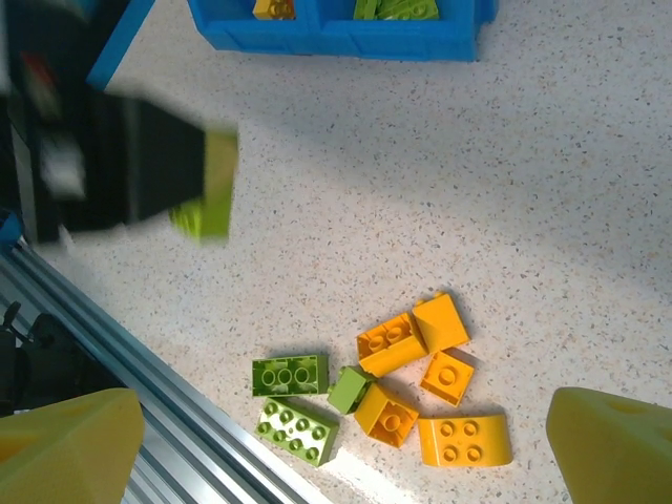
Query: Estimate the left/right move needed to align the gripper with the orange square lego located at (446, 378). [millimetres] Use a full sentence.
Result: Compared with the fingertips, the orange square lego located at (446, 378) sits off to the side by 80 mm right.
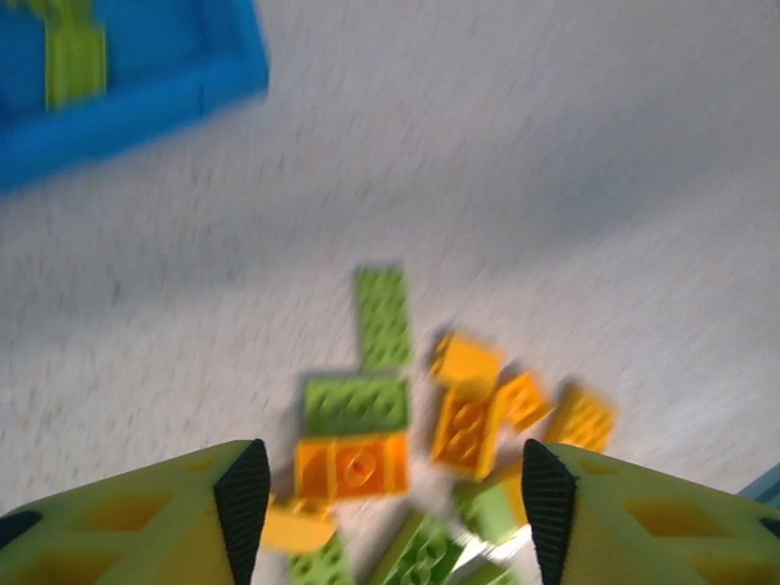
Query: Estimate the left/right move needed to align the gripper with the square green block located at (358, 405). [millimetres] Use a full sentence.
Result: Compared with the fingertips, the square green block located at (358, 405) sits off to the side by 23 mm left.
